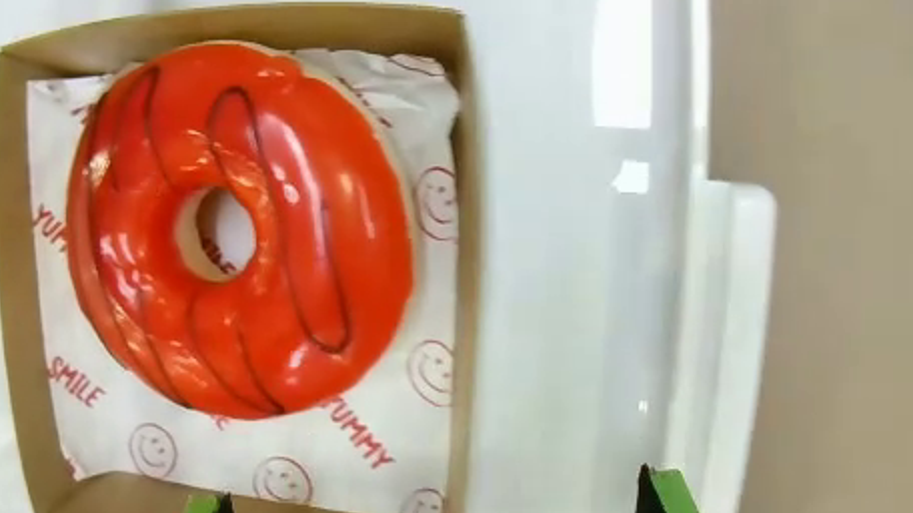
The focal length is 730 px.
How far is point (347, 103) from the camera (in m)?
0.155
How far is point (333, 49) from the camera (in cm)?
16.6
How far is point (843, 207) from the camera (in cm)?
15.8
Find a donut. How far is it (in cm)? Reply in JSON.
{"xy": [263, 341], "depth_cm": 16.2}
